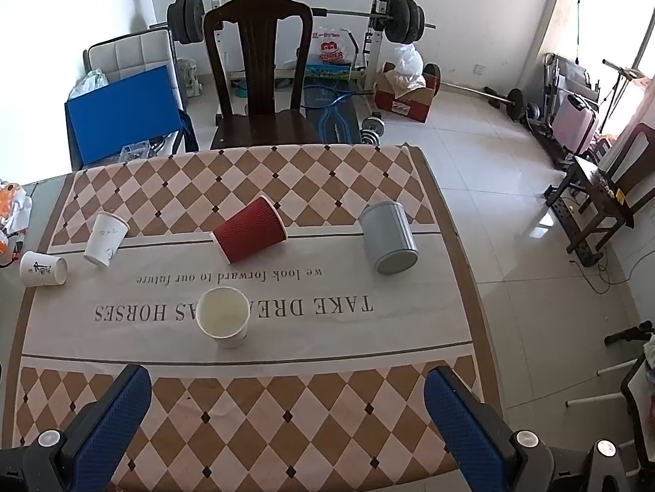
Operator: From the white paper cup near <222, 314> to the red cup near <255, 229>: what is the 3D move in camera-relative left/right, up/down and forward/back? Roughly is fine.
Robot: Right: 4 cm, up: 13 cm, forward: 7 cm.
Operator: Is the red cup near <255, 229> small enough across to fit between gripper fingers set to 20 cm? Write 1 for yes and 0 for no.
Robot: 1
